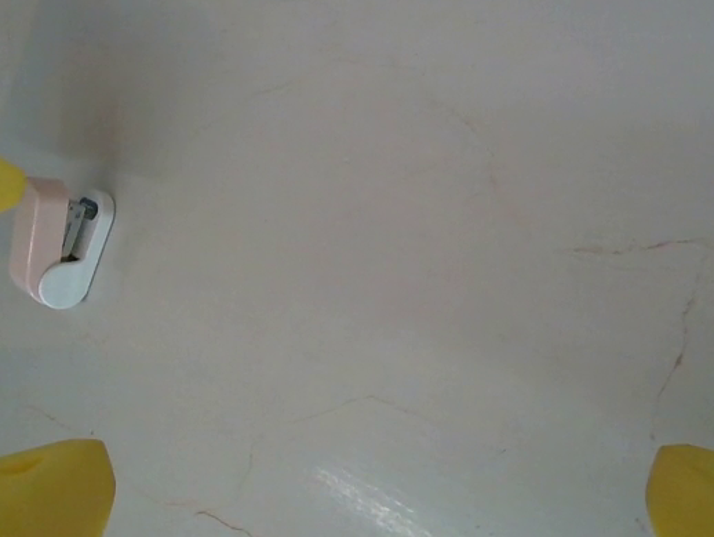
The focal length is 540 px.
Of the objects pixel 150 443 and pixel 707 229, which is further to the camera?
pixel 150 443

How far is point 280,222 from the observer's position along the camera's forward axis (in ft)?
0.78

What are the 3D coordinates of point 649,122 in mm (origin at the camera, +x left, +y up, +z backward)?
(-92, 46, -167)

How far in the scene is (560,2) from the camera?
0.19 metres

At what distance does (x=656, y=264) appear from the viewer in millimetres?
159

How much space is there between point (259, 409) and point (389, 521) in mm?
71

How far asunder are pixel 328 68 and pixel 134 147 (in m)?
0.13

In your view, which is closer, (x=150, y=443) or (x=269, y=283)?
(x=269, y=283)

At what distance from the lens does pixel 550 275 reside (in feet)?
0.57

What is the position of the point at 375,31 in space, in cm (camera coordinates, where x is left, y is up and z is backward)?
(-0.8, 10.0, -22.8)

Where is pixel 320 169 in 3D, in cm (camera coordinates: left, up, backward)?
(1.5, 4.2, -23.1)

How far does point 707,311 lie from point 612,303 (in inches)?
1.00

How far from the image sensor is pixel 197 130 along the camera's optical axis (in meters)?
0.28

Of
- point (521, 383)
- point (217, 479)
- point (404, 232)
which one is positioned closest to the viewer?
point (521, 383)

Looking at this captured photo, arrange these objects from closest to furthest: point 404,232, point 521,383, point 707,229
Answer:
point 707,229 < point 521,383 < point 404,232

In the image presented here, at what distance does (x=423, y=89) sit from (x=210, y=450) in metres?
0.18

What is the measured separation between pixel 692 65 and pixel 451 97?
79mm

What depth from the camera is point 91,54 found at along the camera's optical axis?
33.9 centimetres

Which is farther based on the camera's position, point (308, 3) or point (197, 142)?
point (197, 142)

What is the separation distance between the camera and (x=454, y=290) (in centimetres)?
19.1

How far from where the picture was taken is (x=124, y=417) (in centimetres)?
27.1

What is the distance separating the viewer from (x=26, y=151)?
1.184 feet

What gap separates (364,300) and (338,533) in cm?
8.7
